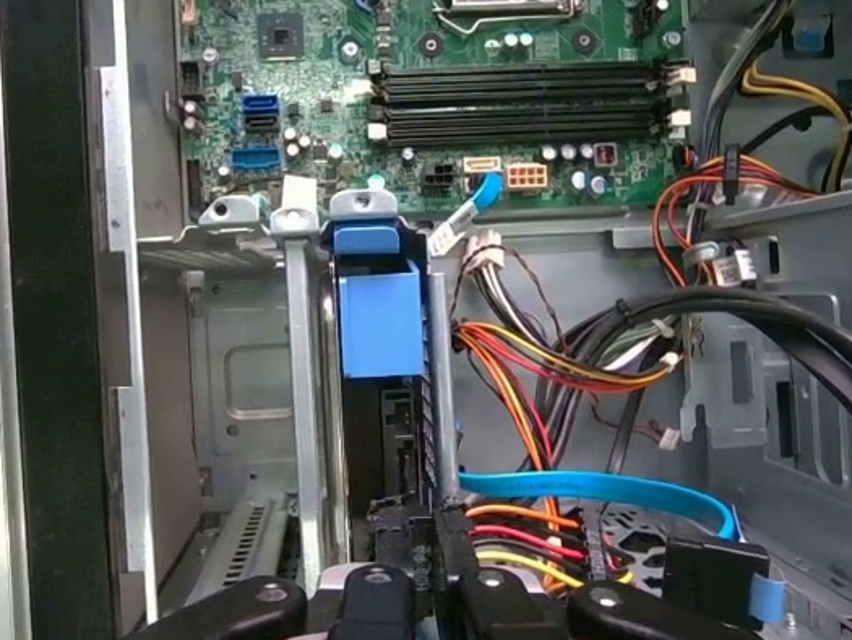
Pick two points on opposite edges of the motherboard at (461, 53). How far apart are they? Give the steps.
Actual size: about 24.8 cm
Edges: (179, 53), (682, 53)
Apparent size = 682 - 179 = 503 px
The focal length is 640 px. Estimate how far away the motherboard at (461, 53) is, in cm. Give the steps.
Depth = focal length * actual size / apparent size = 640 * 24.8 / 503 = 31.6 cm
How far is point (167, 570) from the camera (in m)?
0.232
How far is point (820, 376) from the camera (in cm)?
21.4
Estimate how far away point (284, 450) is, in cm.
32.1
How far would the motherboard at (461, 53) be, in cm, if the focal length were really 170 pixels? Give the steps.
Depth = focal length * actual size / apparent size = 170 * 24.8 / 503 = 8.4 cm
